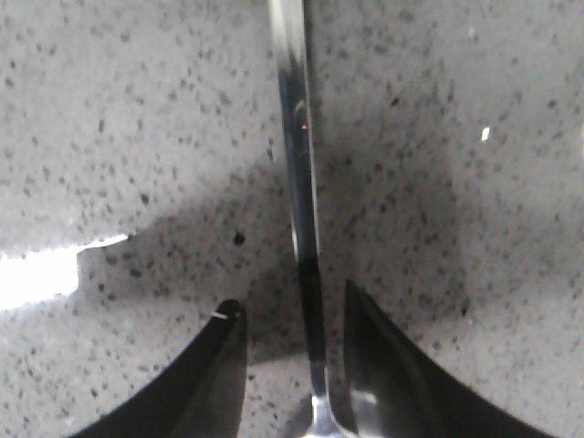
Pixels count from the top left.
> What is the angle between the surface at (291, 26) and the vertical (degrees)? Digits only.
90
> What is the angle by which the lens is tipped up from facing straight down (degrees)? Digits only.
15
